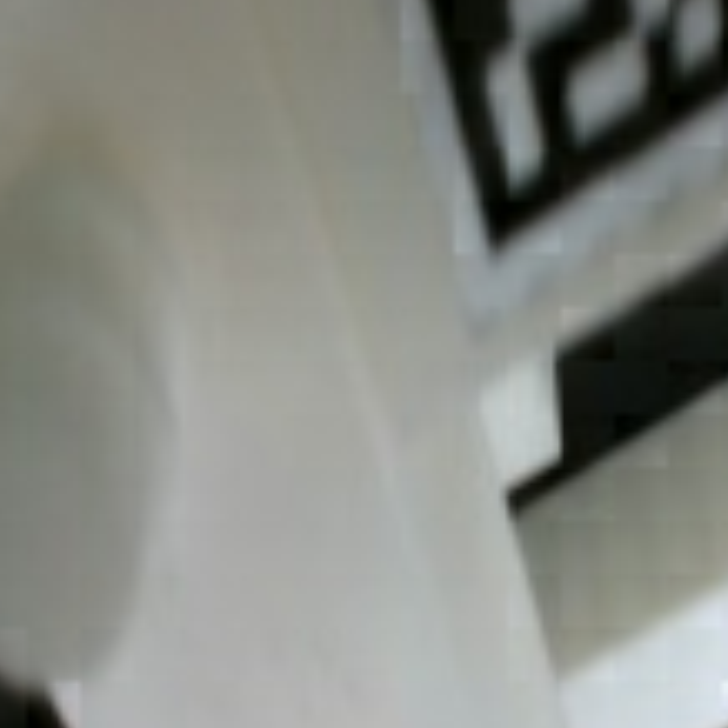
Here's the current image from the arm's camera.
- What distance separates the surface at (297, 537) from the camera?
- 9.2 cm.
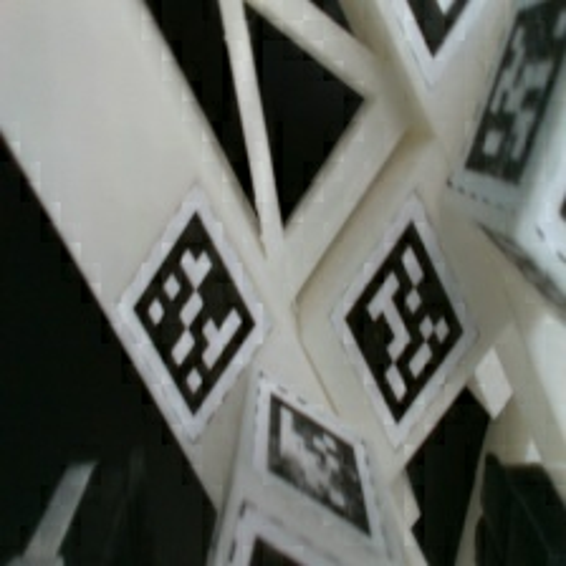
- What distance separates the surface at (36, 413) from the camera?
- 18.8 cm.
